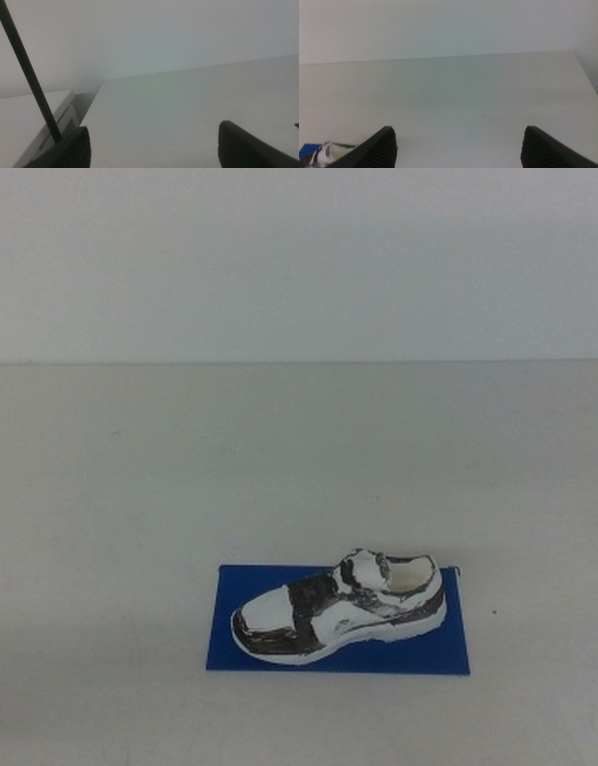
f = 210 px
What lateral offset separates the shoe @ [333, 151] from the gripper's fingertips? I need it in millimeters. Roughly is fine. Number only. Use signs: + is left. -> 213
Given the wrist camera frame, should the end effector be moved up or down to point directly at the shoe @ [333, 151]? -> down
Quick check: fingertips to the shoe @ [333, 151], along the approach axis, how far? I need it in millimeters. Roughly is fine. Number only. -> 212
